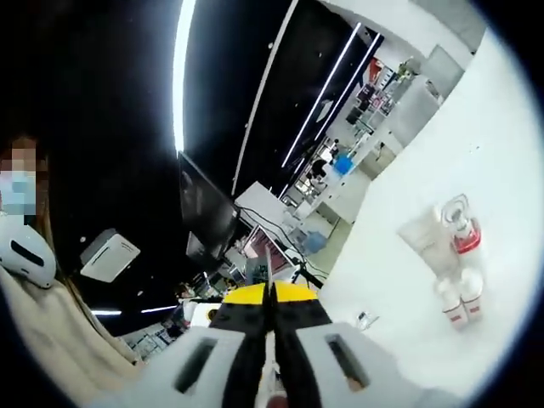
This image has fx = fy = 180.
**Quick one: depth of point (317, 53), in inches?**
104.1 in

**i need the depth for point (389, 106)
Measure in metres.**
3.020 m

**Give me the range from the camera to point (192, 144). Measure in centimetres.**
239.8 cm

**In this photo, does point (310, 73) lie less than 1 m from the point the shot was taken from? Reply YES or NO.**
NO

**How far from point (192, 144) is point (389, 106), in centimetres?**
421.7 cm

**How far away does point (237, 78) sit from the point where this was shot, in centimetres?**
204.2 cm

